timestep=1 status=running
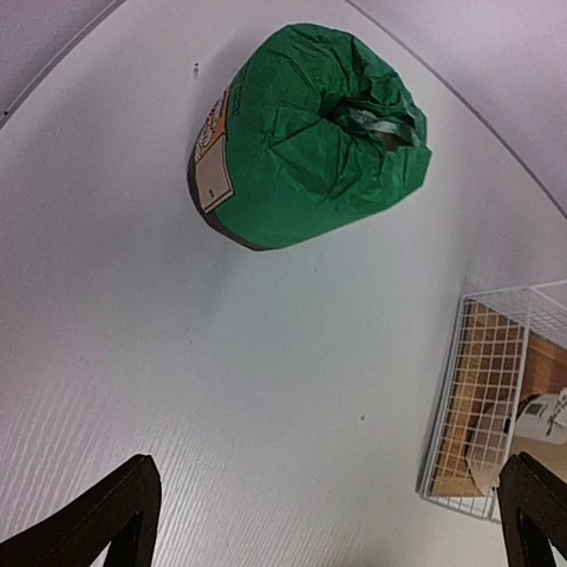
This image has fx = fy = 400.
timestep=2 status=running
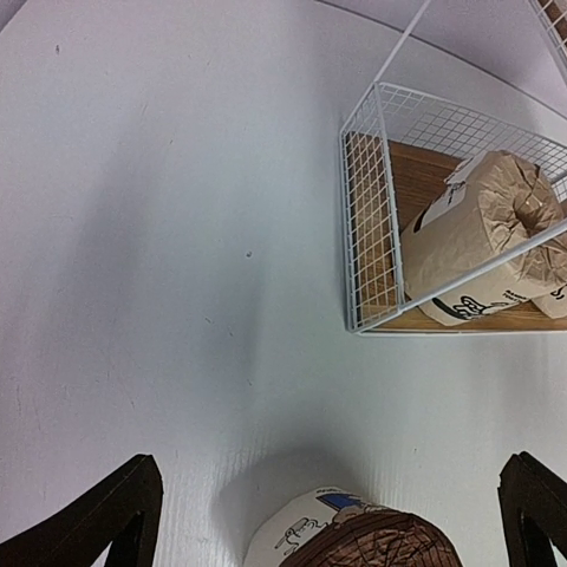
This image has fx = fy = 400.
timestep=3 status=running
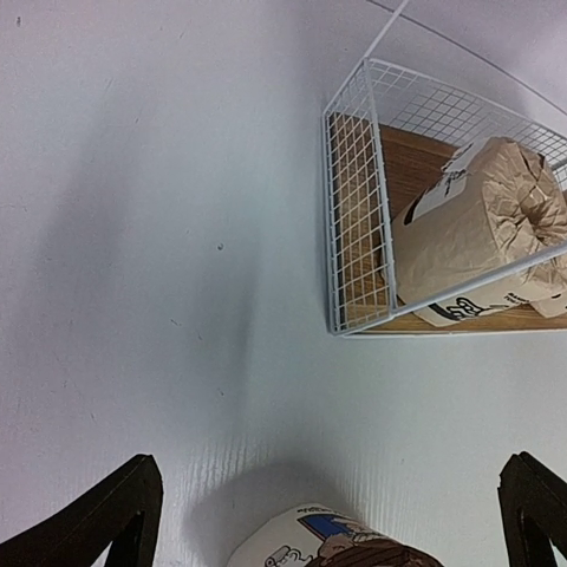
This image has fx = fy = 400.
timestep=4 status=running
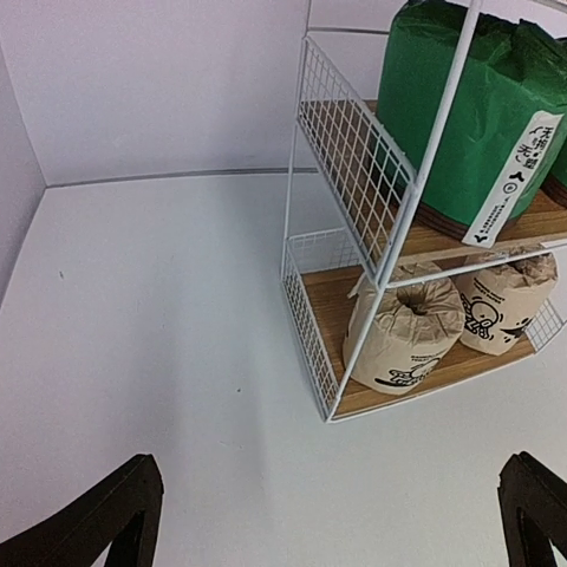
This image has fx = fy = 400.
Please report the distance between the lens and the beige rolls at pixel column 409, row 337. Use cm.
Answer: 34.0
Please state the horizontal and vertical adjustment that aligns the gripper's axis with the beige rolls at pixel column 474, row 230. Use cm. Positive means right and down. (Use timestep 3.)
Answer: [8.0, -1.8]
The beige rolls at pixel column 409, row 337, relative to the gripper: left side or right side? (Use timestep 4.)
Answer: right
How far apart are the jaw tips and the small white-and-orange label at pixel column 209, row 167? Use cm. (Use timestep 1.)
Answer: 18.5
